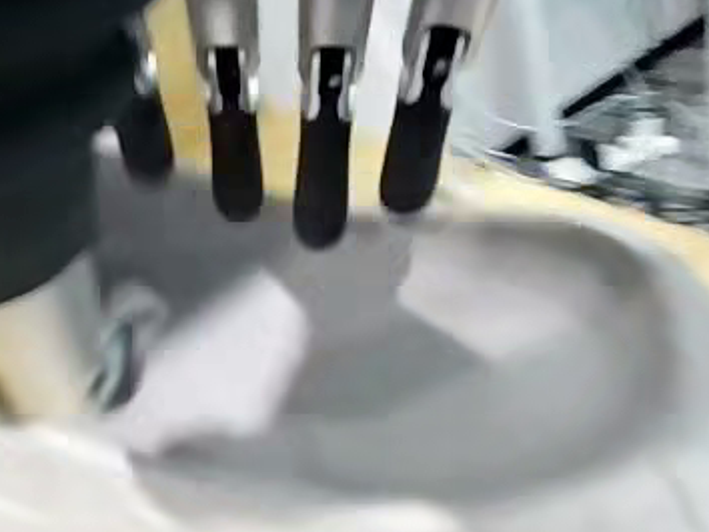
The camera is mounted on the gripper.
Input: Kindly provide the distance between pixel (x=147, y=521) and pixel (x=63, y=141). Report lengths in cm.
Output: Roughly 10.1 centimetres.
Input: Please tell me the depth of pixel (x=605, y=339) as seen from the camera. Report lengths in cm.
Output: Roughly 15.9 centimetres.
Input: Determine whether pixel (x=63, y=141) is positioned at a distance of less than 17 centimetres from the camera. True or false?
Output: True.
